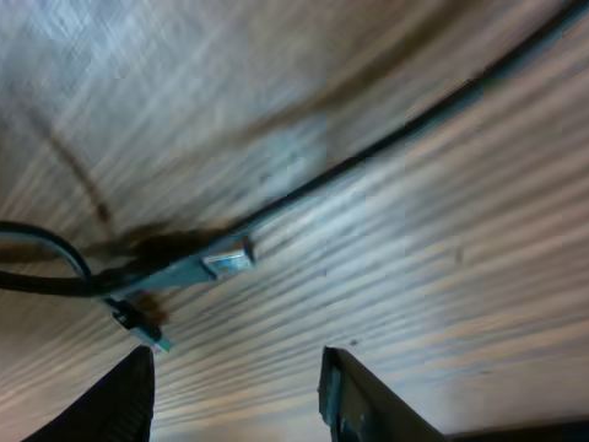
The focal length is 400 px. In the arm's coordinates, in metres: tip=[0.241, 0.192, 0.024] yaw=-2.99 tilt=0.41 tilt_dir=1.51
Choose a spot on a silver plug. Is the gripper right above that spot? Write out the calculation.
Silver plug: pixel (225, 262)
Where the gripper would land: (254, 254)
Error right in the image ≈ -0.009 m
Error up in the image ≈ -0.003 m
Image right, in the arm's axes = (cos(yaw), sin(yaw)) = (cos(-2.99), sin(-2.99)) = (-0.989, -0.151)
Image up, in the arm's axes = (-sin(yaw), cos(yaw)) = (0.151, -0.989)
Move = error right × image right + error up × image up = -0.009 × (-0.989, -0.151) + (-0.003) × (0.151, -0.989) = (0.008, 0.004) m
Target = tip + move = (0.241, 0.192) + (0.008, 0.004) = (0.249, 0.196) m
Distance to move = √(0.008² + 0.004²) = 0.009 m
Lined up (within 0.02 m)? 0.009 < 0.02, so yes
